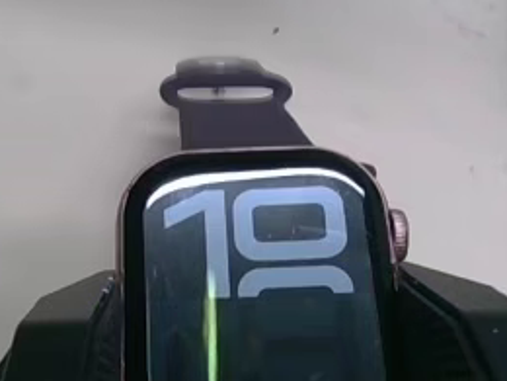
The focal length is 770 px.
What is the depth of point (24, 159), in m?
0.179
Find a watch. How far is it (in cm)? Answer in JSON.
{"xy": [262, 243], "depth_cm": 9.7}
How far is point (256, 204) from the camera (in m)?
0.100
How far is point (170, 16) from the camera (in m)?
0.216
